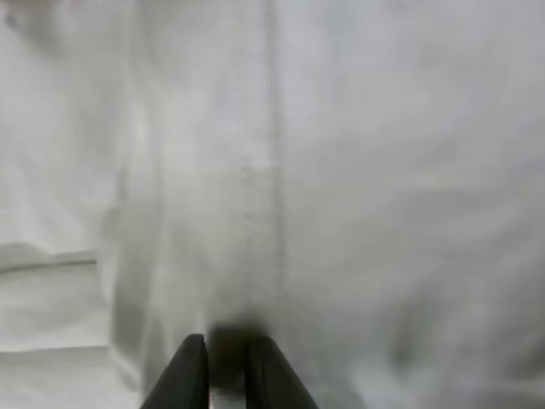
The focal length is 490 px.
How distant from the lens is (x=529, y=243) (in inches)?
4.14

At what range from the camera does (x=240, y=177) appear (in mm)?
111

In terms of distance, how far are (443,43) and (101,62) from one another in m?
0.074

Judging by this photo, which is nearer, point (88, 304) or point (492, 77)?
point (492, 77)

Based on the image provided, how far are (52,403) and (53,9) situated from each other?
10.4 centimetres

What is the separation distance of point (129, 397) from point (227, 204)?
60 mm

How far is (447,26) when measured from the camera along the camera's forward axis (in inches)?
3.75

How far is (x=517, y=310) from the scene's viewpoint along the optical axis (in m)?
0.107

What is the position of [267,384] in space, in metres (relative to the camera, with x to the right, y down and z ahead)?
(-0.001, 0.026, 0.073)

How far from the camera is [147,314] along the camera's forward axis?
12.2 cm

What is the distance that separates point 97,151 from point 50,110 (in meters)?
0.016

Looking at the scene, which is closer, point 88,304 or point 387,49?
point 387,49

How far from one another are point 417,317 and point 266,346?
40 millimetres

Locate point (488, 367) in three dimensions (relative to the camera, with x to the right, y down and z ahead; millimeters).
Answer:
(46, 35, 111)

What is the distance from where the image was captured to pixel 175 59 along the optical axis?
10.7cm

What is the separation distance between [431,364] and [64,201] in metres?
0.094

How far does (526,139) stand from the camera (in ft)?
0.330

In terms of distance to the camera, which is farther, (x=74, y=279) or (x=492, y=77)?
(x=74, y=279)

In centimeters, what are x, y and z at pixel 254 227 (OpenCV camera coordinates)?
(-0.4, 0.5, 11.2)

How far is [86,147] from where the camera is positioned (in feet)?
0.383

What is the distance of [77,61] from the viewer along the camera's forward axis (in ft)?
0.363
